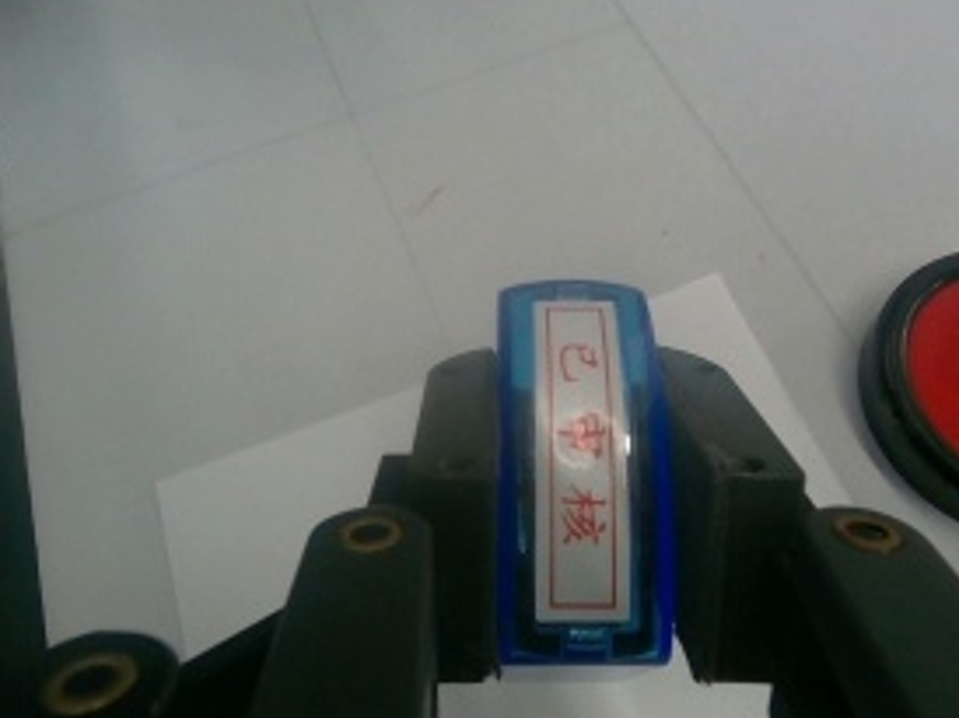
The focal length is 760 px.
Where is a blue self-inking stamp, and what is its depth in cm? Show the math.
Position in the image: (582, 464)
Endpoints: (584, 281), (584, 663)
Span in the image = 663 - 281 = 382 px
Real span ≈ 4.8 cm
Distance = focal length * real span / span in the image = 760 * 4.8 / 382 = 9.5 cm
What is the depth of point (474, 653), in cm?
7.9
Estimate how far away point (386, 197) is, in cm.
21.5
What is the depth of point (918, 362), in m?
0.170
